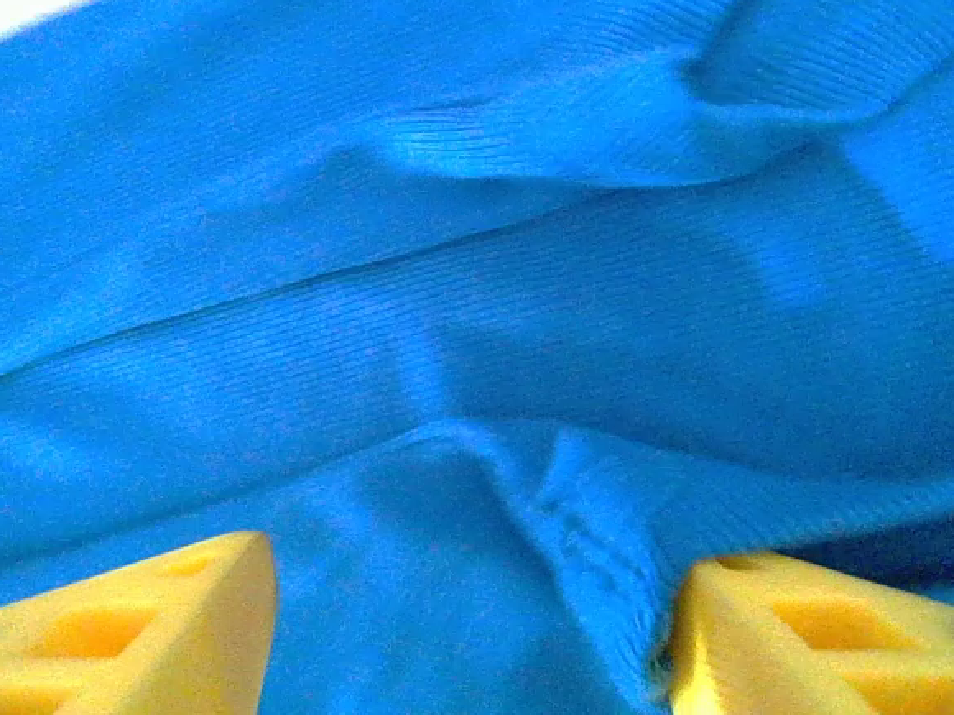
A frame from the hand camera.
> Relative to the gripper's current aim, how far over and up or down is the blue cloth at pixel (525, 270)? A rough figure will do.
1cm right, then 3cm up.
> How far in front of the end effector tip, along its axis, is the blue cloth? A rough figure will do.
4cm.
